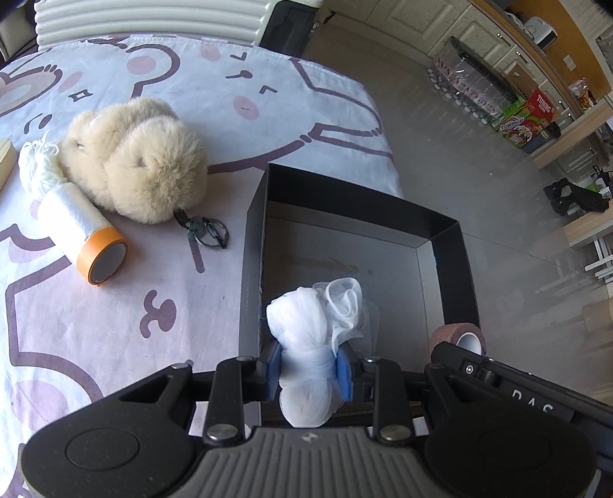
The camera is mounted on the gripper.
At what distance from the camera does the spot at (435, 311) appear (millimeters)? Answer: Roughly 279 millimeters.
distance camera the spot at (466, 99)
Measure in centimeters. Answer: Depth: 105.7 centimeters.
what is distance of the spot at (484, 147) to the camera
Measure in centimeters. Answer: Its depth is about 100.7 centimeters.
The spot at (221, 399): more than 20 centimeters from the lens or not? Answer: No
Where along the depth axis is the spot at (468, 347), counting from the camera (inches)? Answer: Looks like 7.0 inches.
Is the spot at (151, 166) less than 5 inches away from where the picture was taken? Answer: No
